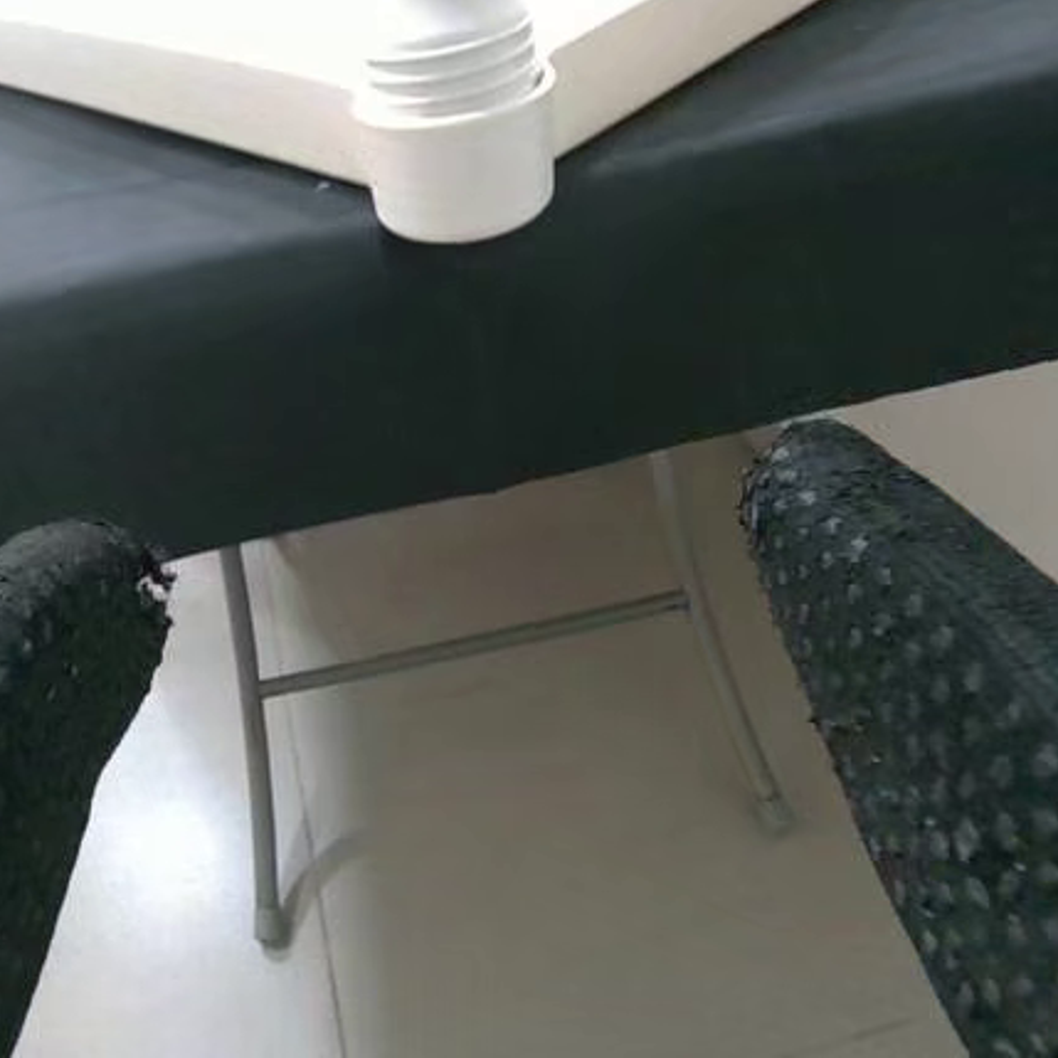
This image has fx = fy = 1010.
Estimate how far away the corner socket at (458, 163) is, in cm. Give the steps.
True size ≈ 4.7 cm
Edges: (371, 179), (554, 147)
Size in the image = √((554 - 371)² + (179 - 147)²) = 186 px
Distance from the camera = focal length · true size / size in the image = 1010 · 4.7 / 186 = 25.5 cm
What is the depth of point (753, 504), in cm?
9.7
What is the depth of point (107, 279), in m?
0.272
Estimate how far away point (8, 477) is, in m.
0.280
